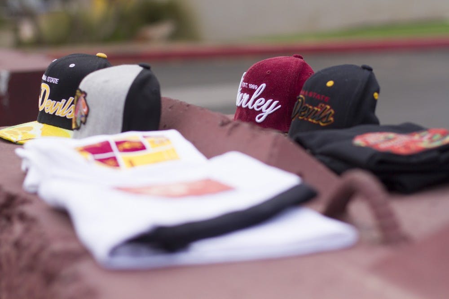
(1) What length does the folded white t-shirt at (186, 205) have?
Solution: about 0.45m
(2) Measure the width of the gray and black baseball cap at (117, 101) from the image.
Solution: about 0.17m
